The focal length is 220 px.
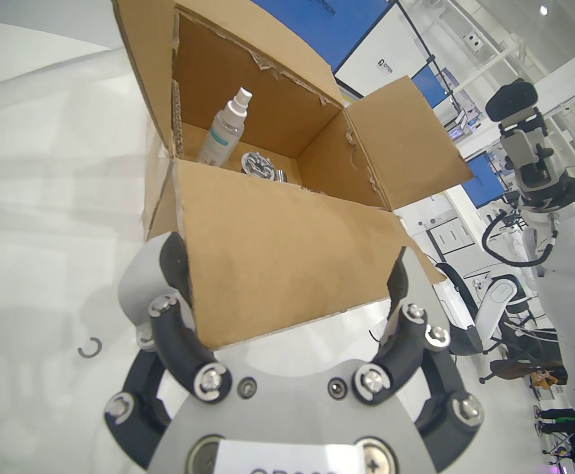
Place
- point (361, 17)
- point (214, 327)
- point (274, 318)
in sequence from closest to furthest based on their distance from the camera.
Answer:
point (214, 327) → point (274, 318) → point (361, 17)

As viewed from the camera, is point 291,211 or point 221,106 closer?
point 291,211

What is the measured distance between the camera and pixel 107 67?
309 mm

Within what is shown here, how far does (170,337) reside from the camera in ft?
0.228

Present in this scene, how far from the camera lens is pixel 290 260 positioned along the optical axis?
0.159m

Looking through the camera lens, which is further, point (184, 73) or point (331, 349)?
point (331, 349)

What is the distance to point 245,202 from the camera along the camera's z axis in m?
0.155

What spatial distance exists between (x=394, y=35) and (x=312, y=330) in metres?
3.518

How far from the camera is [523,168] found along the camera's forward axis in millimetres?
244

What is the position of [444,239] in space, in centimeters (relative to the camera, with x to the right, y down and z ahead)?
(179.2, 2.3, 247.6)

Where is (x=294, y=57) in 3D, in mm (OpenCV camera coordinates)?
(2, -293, 337)

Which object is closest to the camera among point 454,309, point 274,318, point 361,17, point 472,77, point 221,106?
point 274,318

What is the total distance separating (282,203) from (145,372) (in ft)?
0.459

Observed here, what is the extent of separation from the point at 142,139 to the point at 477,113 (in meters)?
6.702

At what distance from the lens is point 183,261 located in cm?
10.5

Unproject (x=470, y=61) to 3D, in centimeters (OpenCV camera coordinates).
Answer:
(389.1, -387.2, 424.2)

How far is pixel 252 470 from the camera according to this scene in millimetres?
43

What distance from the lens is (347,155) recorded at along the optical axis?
41.4 centimetres

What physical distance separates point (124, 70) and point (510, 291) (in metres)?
2.115

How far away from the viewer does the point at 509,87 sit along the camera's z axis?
254 millimetres

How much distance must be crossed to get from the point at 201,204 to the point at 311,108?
34.8 cm

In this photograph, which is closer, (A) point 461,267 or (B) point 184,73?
(B) point 184,73

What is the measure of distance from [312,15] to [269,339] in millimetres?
2881
